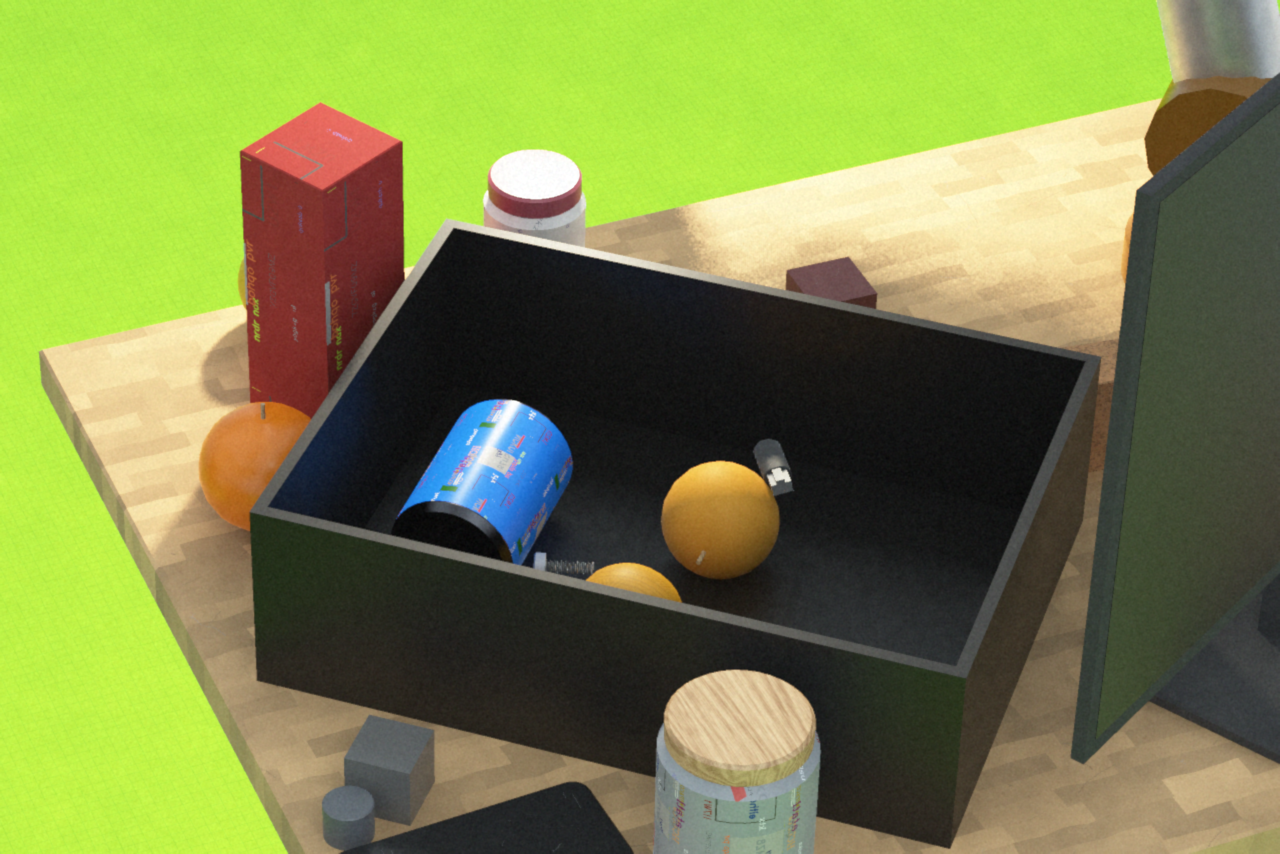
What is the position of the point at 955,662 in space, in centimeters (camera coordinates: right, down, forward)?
(17.7, 13.2, 230.2)

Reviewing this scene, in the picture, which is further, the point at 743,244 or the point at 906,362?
the point at 743,244

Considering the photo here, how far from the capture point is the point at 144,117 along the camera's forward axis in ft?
13.938

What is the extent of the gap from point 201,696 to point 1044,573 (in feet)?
4.490

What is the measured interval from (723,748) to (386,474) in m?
0.403

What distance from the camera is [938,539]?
94.09 inches

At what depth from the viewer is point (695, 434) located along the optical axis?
2460mm

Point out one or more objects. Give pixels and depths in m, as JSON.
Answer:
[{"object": "cylinder", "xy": [348, 817], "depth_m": 2.159}, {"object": "cube", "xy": [392, 767], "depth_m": 2.170}]

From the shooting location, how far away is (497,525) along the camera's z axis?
229.0 cm

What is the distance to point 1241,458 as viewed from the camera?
2.094 m

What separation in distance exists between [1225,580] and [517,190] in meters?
0.543

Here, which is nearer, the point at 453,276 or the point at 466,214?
the point at 453,276

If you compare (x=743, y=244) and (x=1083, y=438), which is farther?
(x=743, y=244)

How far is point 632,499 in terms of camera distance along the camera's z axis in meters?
2.413

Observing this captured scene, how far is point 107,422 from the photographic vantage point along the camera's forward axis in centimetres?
246.6

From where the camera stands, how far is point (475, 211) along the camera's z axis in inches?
162.37

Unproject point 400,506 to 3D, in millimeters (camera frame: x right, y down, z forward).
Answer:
(-141, 47, 2403)

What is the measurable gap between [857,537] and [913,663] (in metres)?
0.276
